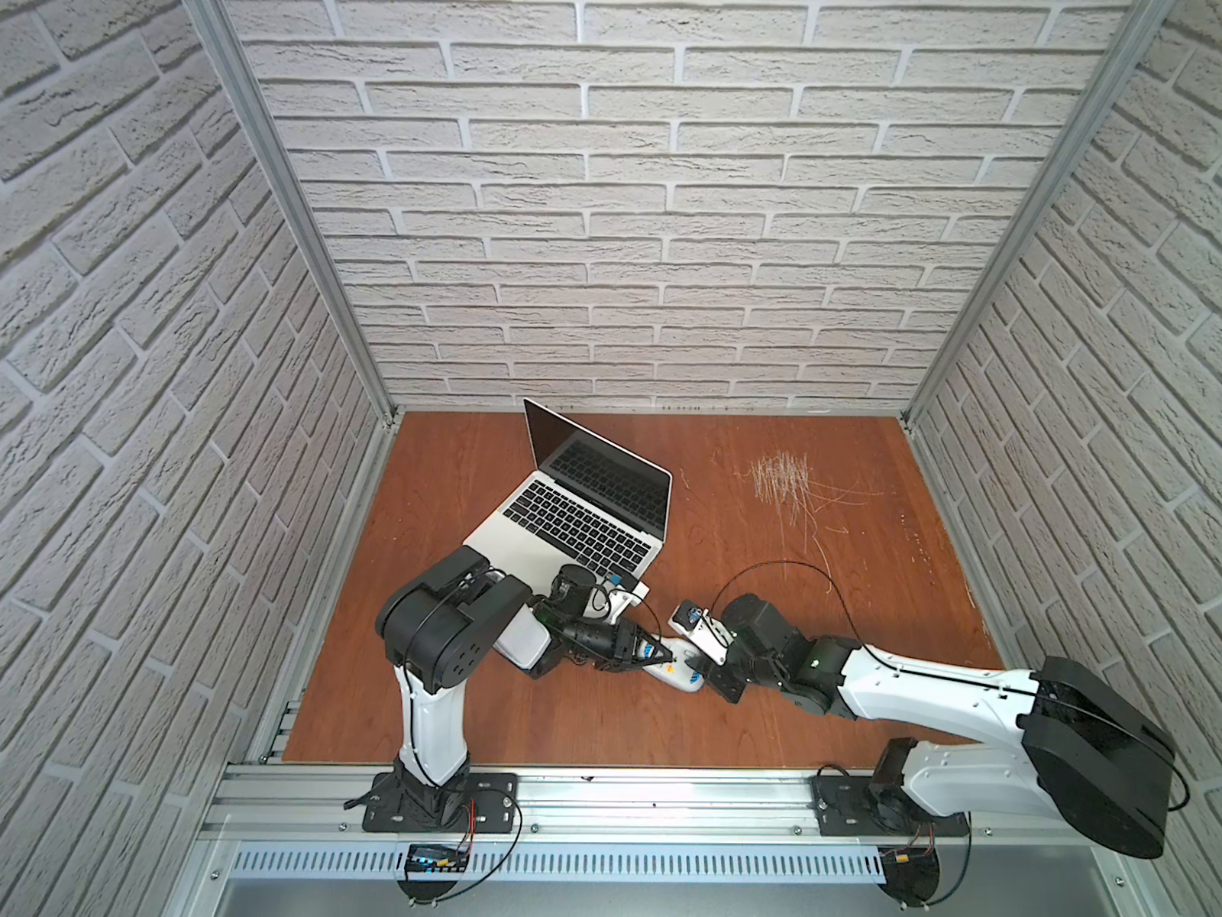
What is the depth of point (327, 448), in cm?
103.2
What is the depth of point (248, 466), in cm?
80.8
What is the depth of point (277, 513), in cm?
88.0
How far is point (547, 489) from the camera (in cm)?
108.8
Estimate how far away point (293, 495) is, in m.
0.925
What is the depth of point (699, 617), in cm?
73.9
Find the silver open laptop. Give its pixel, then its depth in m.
(591, 501), 1.067 m
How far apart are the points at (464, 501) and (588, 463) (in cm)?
25.3
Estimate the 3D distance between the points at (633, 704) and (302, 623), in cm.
59.6
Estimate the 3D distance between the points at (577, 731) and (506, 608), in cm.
37.5
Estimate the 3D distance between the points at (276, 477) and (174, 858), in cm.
50.7
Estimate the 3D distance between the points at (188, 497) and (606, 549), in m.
0.611
